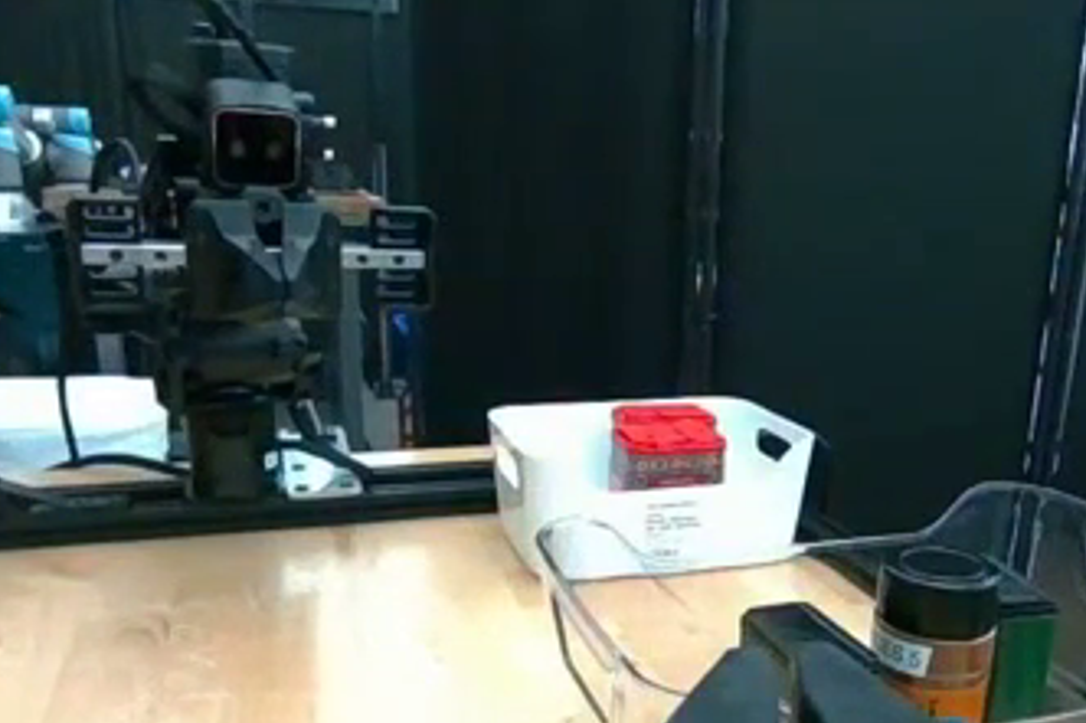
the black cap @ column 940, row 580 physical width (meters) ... 0.041
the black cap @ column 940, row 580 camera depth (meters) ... 0.380
